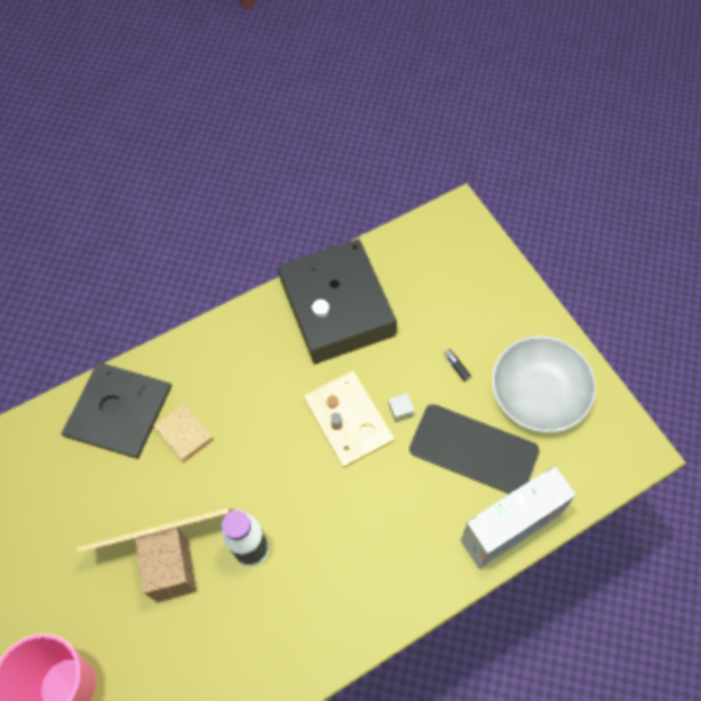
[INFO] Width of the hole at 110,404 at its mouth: 0.03 m
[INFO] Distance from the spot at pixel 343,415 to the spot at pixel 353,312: 0.14 m
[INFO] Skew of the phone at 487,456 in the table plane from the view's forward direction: 63 degrees
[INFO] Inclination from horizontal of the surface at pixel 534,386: 0 degrees
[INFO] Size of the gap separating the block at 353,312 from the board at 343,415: 0.03 m
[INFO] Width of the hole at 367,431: 0.02 m
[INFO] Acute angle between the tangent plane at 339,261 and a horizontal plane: 0 degrees
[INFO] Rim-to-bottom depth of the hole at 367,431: 0.01 m
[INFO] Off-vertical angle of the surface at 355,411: 90 degrees
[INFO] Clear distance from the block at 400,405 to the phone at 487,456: 0.01 m
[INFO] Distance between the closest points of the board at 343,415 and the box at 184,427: 0.13 m
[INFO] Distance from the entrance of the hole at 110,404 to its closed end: 0.01 m
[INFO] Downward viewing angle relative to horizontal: 64 degrees
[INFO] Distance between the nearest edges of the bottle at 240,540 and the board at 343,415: 0.13 m
